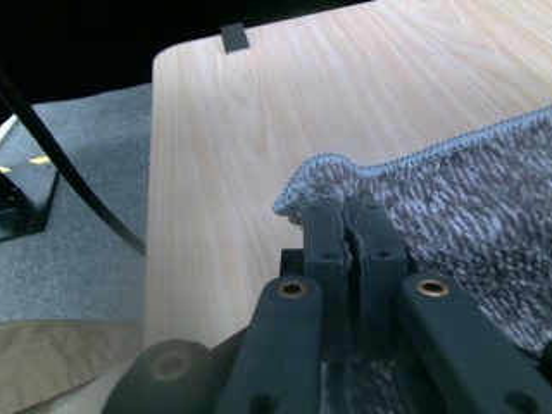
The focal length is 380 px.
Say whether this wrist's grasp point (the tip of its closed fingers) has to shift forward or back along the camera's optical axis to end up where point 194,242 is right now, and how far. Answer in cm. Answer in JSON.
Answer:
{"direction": "forward", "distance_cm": 9.0}

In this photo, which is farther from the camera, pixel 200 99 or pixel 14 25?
pixel 14 25

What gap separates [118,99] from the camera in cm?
161.2

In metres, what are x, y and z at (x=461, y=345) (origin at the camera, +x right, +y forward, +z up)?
(0.027, 0.053, -0.020)

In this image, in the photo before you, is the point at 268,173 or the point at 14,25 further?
the point at 14,25

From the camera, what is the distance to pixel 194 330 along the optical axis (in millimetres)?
171

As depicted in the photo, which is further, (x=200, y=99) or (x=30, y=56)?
(x=30, y=56)

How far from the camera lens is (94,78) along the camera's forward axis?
126.6 cm

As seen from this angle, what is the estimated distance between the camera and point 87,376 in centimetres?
23.8

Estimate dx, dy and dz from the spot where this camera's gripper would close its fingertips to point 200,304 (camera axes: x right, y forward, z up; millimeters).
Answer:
(-53, 67, -39)

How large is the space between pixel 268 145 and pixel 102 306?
36.88 inches

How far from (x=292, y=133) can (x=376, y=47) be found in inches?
4.57

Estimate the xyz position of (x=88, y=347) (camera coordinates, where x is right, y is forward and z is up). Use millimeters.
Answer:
(-121, 254, -92)

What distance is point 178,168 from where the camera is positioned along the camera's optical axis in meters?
0.24

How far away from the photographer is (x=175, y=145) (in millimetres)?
256

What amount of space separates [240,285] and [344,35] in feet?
0.77

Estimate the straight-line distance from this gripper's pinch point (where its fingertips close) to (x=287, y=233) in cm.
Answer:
8.4

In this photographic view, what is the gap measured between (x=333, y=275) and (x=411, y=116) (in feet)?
0.62

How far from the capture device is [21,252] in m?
1.18

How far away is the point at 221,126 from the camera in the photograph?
26.0 centimetres

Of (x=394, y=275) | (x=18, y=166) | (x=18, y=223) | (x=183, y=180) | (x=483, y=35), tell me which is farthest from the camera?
(x=18, y=166)

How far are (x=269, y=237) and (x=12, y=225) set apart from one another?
133.3 centimetres

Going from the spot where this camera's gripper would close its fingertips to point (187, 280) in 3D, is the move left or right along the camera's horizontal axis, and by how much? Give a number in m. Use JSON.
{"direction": "left", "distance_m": 0.062}

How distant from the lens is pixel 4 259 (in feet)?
3.86

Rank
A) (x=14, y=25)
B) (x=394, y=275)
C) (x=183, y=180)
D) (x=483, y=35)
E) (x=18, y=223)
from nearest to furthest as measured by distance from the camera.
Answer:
(x=394, y=275), (x=183, y=180), (x=483, y=35), (x=14, y=25), (x=18, y=223)

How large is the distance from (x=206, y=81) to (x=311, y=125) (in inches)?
4.12

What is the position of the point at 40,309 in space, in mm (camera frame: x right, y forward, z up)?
(-617, 1040, -271)
